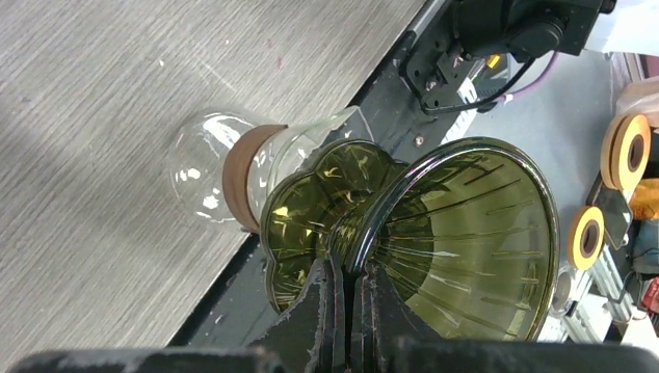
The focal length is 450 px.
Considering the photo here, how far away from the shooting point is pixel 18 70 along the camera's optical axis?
0.863 feet

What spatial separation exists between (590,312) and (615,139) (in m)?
0.304

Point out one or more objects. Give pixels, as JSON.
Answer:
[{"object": "glass carafe", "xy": [215, 161]}, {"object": "green glass dripper", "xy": [459, 234]}]

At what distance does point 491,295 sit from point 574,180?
0.571 m

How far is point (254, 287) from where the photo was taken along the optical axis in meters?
0.365

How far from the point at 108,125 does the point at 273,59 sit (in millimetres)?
128

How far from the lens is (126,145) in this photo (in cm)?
30.0

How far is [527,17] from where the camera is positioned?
0.369 meters

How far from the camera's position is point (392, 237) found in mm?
191

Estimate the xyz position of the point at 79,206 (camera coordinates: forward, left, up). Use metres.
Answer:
(0.288, 0.155, -0.013)

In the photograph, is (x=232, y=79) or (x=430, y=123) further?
(x=430, y=123)

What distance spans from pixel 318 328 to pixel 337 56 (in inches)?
13.15

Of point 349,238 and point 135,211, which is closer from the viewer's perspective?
point 349,238

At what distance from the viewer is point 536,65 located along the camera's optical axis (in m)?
0.565

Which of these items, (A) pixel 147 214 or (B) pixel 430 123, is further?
(B) pixel 430 123

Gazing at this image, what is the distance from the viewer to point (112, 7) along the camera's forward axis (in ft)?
0.940

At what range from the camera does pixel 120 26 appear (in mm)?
290

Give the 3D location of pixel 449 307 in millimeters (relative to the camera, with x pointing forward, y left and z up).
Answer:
(188, -52, -52)
